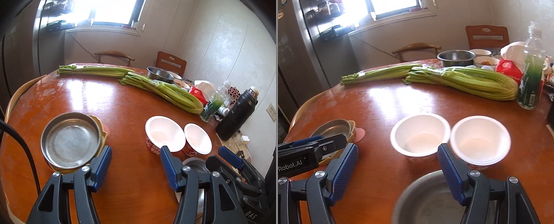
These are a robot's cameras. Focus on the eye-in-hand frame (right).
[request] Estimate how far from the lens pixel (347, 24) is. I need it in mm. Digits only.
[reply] 985
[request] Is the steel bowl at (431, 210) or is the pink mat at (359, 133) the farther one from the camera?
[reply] pink mat
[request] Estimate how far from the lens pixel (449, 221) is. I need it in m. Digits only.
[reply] 0.163
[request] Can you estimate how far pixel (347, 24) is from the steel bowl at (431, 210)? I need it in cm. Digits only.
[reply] 139.9
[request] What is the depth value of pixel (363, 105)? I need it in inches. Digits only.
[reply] 18.4
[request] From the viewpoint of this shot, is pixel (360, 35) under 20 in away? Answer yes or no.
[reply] no
